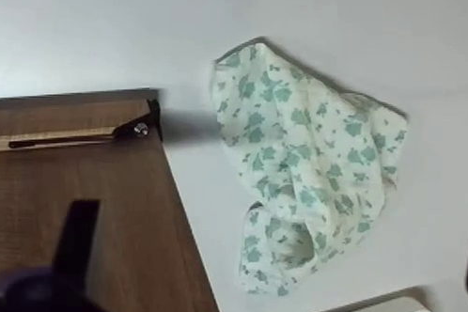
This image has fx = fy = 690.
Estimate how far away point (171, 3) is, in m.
0.58
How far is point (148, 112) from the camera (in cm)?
57.0
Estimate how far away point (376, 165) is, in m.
0.63
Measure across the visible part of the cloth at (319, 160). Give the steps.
Physical size: about 16.0 cm
Endpoints: (238, 173), (401, 148)
Size in pixels = sqrt((401 - 238)^2 + (173 - 148)^2) = 165 px
